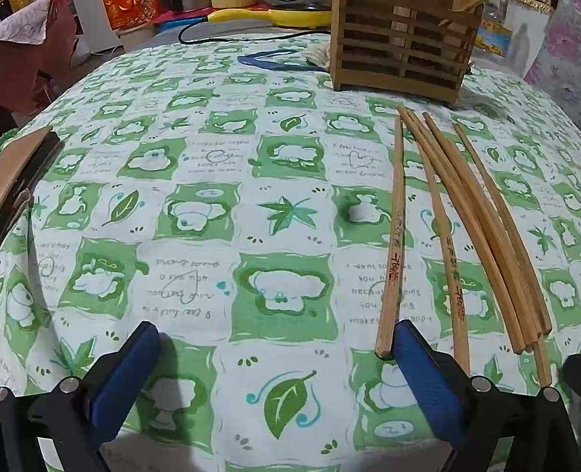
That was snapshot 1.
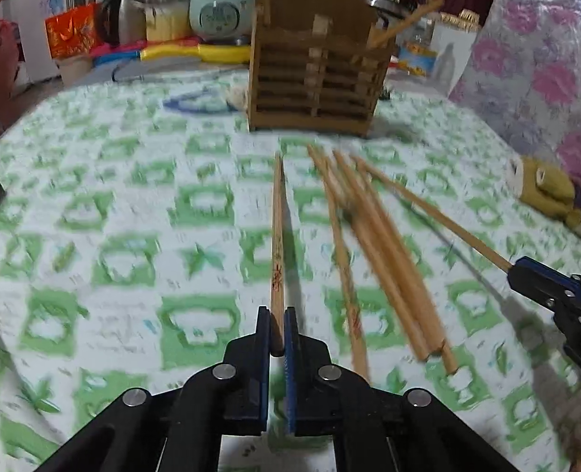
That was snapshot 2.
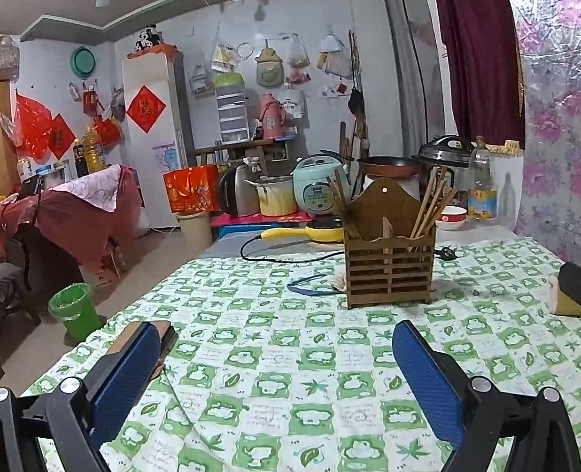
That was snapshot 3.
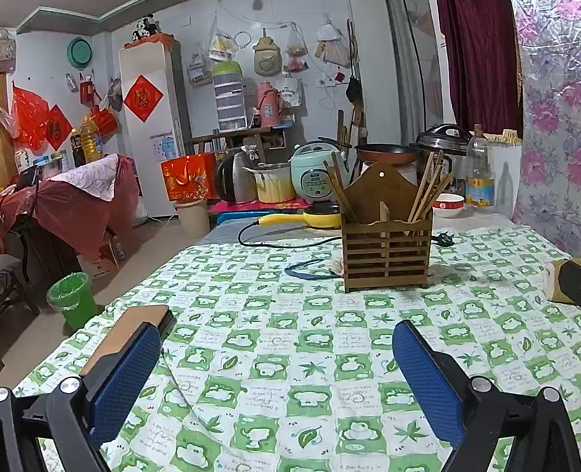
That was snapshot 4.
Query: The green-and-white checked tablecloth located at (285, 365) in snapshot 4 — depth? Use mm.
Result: ~305 mm
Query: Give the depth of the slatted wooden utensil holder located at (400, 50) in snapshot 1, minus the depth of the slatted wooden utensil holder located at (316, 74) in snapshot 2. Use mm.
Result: -39 mm
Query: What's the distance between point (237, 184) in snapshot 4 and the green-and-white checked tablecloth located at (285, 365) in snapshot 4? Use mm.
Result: ~969 mm
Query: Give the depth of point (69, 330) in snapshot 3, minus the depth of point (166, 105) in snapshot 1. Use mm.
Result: 844 mm
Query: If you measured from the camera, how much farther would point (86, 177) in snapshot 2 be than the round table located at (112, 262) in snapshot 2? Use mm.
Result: ~53 mm
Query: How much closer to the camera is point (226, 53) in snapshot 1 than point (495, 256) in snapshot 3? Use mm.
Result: 214 mm
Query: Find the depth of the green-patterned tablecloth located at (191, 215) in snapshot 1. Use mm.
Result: ~149 mm
